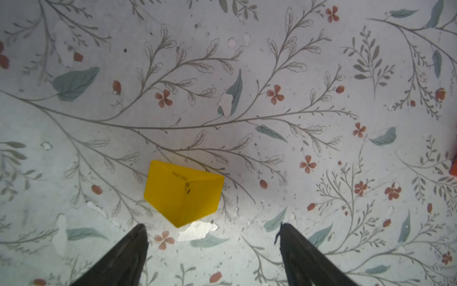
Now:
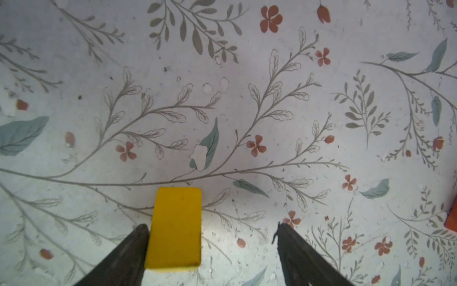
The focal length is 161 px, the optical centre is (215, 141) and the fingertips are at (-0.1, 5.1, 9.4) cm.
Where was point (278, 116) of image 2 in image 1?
[294, 68]
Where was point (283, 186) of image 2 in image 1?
[299, 132]
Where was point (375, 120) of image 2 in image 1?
[381, 71]
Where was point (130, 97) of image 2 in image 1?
[166, 50]
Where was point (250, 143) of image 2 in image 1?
[269, 92]
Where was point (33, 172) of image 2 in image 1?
[87, 116]
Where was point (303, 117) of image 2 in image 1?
[316, 69]
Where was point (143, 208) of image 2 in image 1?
[178, 150]
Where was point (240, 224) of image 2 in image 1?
[262, 166]
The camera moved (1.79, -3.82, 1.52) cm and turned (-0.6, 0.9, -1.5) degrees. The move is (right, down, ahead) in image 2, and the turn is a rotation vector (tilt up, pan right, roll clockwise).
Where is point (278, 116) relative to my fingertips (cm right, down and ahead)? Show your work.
Same point in image 1: (294, 68)
Lens distortion: small
With the camera's turn undone = (294, 68) rotated by (0.6, -0.9, 1.5) degrees = (293, 69)
Disparity in y = 69 - 116 = -47 px
Pixels from centre = 69 - 141 = -72 px
Depth = (focal length × move down - pixels from centre × move ahead) / disparity = (161 × (-3.82) - (-72) × 1.52) / (-47) = (-615.02 - (-109.44)) / (-47) = -505.58 / (-47) = 10.8 cm
Right of the camera = (x - centre x) × depth / focal length = (278 - 215) × 10.8 / 161 = 4.2 cm
Down from the camera = (y - centre y) × depth / focal length = (116 - 141) × 10.8 / 161 = -1.7 cm
From the fingertips = (right, down, depth) - fingertips = (4.2, -1.7, 10.8) - (-0.1, 5.1, 9.4) = (4.3, -6.8, 1.4) cm
Between the fingers? no
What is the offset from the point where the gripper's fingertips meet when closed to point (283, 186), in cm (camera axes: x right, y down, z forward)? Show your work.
Same point in image 1: (299, 132)
Lens distortion: small
With the camera's turn undone = (299, 132) rotated by (0.6, -0.9, 1.5) degrees = (296, 133)
Disparity in y = 133 - 186 = -53 px
Pixels from centre = 133 - 141 = -8 px
Depth = (focal length × move down - pixels from centre × move ahead) / disparity = (161 × (-3.82) - (-8) × 1.52) / (-53) = (-615.02 - (-12.16)) / (-53) = -602.86 / (-53) = 11.4 cm
Right of the camera ≈ 4.8 cm
Down from the camera ≈ 3.0 cm
From the fingertips = (right, down, depth) - fingertips = (4.8, 3.0, 11.4) - (-0.1, 5.1, 9.4) = (4.9, -2.1, 2.0) cm
Between the fingers? no
